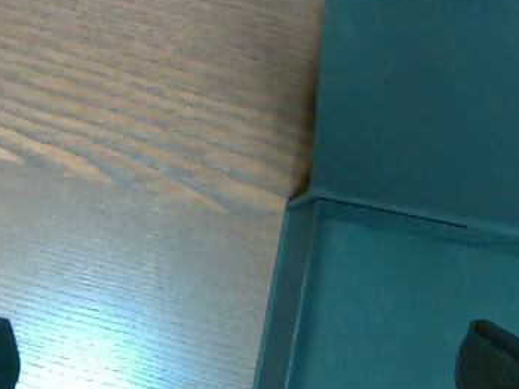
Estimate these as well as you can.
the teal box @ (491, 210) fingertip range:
195 millimetres.
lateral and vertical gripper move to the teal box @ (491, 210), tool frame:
129 millimetres to the right and 49 millimetres down.
